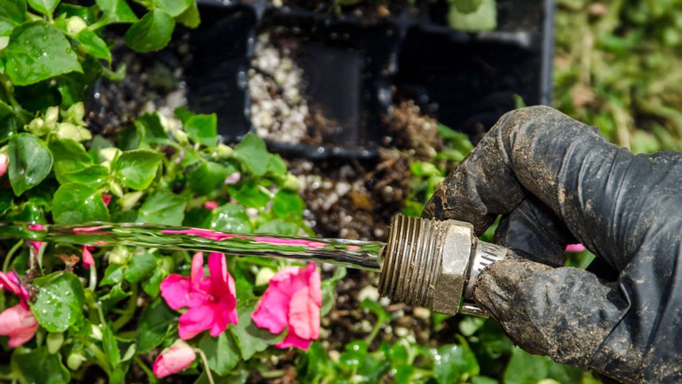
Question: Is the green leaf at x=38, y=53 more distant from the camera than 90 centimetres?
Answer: no

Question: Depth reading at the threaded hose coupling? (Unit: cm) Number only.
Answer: 38.2

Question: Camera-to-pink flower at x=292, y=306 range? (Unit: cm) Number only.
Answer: 42.9

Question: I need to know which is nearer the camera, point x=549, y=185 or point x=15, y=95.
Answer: point x=549, y=185

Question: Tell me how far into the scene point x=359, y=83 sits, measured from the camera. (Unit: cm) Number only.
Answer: 58.2

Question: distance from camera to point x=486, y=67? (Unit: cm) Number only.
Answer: 57.9

